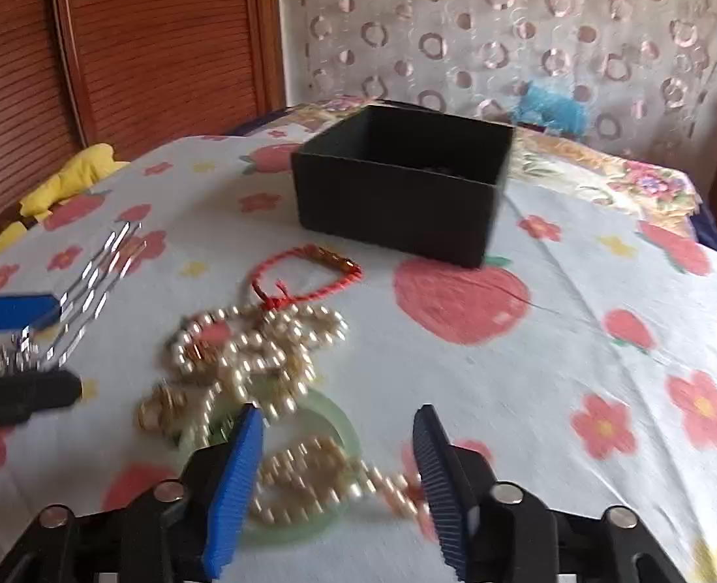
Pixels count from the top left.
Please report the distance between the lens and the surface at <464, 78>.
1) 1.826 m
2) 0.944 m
1) 1.826 m
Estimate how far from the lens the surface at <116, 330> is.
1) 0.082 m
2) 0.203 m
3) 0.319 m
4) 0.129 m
2) 0.203 m
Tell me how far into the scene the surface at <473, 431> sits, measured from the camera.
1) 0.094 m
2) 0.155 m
2) 0.155 m
